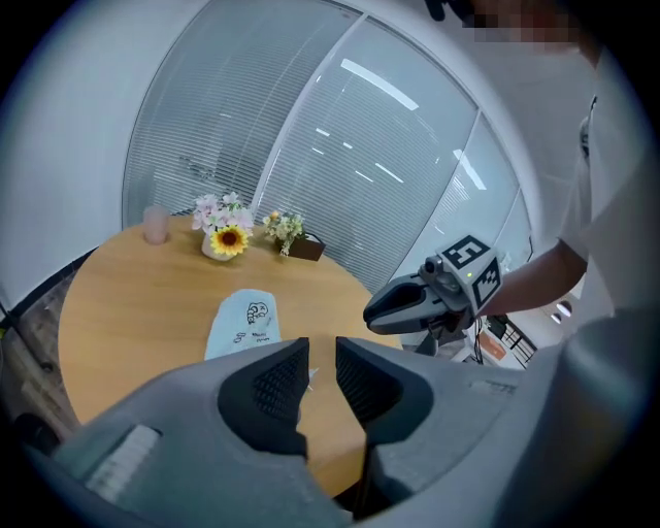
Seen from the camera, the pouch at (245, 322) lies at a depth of 9.6 in.
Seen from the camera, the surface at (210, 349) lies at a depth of 7.4 in.
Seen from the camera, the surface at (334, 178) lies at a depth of 33.3 in.
